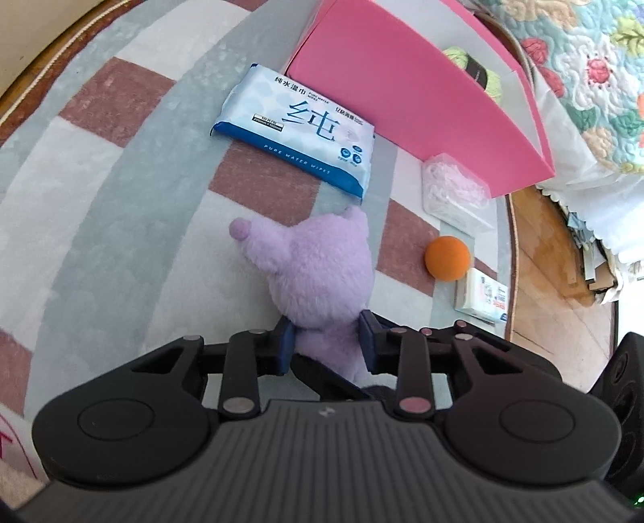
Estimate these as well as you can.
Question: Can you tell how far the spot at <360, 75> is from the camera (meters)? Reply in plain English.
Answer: Along the camera's viewing axis, the spot at <360, 75> is 0.203 meters out.

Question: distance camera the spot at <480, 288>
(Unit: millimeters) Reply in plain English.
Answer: The distance from the camera to the spot at <480, 288> is 261 millimeters.

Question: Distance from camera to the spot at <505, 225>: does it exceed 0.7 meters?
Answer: No.

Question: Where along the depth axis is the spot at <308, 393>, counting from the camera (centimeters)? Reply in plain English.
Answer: The range from the camera to the spot at <308, 393> is 17.5 centimeters.

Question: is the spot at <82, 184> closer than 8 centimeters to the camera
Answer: No.

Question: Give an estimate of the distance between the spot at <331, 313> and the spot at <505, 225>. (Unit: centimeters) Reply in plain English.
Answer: A string stretched from the spot at <331, 313> to the spot at <505, 225> would measure 35.1 centimeters.

